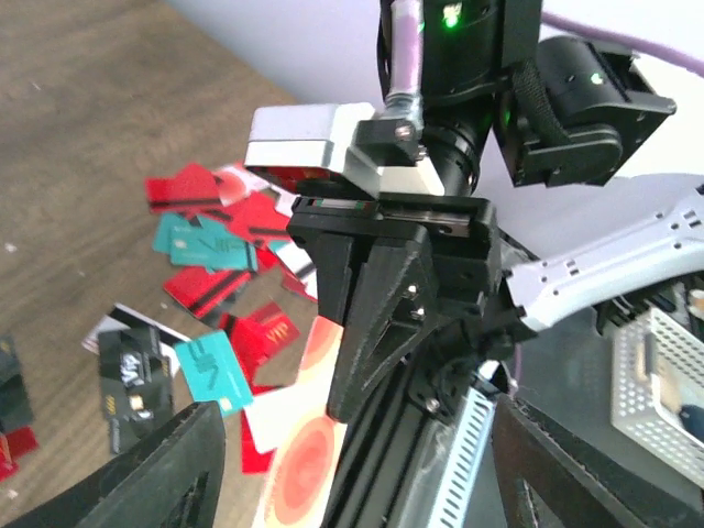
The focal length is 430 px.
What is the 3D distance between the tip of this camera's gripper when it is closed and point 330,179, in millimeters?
90

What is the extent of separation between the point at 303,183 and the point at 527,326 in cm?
36.1

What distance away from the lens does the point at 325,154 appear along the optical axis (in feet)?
0.46

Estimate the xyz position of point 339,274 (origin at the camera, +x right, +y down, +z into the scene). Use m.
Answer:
(-0.008, 0.003, 0.193)

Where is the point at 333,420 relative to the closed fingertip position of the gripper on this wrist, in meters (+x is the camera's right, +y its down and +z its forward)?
(-0.010, 0.030, 0.086)

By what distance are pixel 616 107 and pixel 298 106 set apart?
0.17 metres

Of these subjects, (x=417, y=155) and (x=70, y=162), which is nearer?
(x=417, y=155)

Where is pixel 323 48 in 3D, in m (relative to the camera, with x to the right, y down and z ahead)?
(-0.054, -0.366, 0.717)

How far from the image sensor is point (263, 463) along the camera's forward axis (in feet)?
1.36

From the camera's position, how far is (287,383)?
468 millimetres

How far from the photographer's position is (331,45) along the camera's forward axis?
70.9 centimetres

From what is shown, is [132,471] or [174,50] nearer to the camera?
[132,471]

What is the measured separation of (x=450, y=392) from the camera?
54.3 centimetres

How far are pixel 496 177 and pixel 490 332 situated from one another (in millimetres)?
357

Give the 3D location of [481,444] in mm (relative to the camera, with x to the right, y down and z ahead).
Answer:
(154, 219, 530)

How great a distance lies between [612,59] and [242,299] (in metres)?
0.41

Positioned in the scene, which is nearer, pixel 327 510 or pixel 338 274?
pixel 338 274

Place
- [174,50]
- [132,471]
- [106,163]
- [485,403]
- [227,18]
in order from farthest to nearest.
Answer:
1. [227,18]
2. [174,50]
3. [485,403]
4. [106,163]
5. [132,471]

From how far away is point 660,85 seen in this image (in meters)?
0.24

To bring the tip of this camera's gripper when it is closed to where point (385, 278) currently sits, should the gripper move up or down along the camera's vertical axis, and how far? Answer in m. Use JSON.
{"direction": "up", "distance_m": 0.030}

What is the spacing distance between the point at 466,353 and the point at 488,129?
1.082 feet

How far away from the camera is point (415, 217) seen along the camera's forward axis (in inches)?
7.74

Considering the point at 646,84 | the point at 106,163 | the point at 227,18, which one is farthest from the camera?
the point at 227,18

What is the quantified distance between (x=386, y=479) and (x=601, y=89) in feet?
1.33

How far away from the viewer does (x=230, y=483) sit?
39.3cm

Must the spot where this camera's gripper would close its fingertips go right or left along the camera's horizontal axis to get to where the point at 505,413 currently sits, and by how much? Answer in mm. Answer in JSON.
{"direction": "right", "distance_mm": 30}

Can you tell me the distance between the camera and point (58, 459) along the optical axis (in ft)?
1.14
